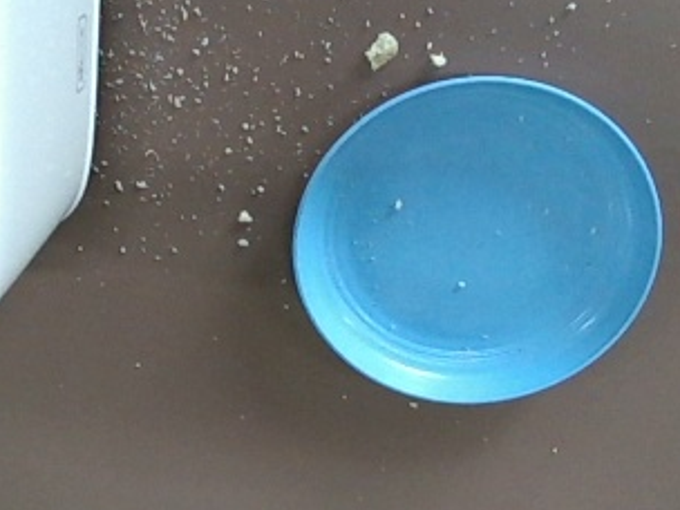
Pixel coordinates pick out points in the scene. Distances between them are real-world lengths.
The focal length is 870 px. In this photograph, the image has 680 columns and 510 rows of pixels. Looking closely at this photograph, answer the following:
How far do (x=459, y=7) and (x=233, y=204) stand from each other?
162 mm

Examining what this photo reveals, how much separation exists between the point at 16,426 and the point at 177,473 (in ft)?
0.367

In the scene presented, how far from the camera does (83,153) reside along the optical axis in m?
0.445

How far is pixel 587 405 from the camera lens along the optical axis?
0.554 metres

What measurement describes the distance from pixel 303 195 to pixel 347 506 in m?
0.230

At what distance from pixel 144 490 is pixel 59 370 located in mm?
108

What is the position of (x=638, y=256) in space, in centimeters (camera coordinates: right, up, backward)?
(16.1, 0.0, -48.5)

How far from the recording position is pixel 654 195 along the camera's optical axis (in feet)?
1.513

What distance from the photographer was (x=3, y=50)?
0.309 metres

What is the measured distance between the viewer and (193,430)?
563 millimetres

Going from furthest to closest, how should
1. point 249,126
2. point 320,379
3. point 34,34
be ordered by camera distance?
point 320,379
point 249,126
point 34,34

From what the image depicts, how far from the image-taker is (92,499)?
1.938 feet

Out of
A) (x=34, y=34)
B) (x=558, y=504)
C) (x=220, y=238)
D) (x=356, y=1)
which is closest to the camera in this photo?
(x=34, y=34)

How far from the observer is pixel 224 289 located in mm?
516

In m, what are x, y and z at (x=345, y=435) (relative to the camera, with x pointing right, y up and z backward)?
(0.002, -0.116, -0.565)

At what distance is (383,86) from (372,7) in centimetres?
4.2

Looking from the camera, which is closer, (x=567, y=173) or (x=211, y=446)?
(x=567, y=173)

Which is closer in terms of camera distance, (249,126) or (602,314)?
(249,126)

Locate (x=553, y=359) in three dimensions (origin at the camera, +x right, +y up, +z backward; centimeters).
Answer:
(12.2, -6.0, -51.4)

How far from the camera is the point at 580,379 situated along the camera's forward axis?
545mm

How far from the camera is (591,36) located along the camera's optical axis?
1.477 feet

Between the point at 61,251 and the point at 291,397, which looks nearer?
the point at 61,251

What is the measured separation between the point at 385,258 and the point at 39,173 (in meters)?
0.207
